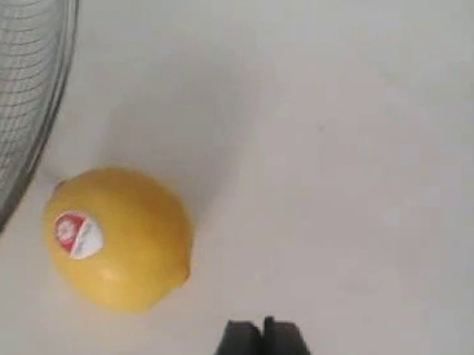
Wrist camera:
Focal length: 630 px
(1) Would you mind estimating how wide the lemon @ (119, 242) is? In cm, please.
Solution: I'd put it at 5.9 cm.
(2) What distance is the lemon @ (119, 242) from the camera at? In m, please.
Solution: About 0.244 m.
